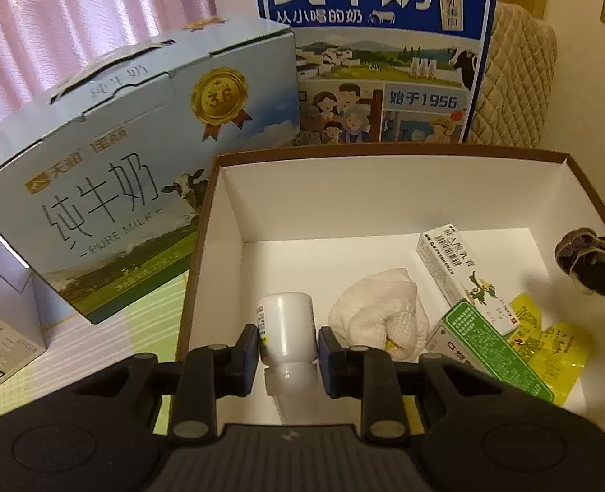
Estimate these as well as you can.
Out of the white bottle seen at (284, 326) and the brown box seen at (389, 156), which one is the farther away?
the brown box
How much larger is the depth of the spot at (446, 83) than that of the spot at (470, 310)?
67mm
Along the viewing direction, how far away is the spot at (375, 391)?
78mm
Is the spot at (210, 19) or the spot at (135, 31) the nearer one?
the spot at (210, 19)
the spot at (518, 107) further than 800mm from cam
nope
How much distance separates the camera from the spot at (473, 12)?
229mm
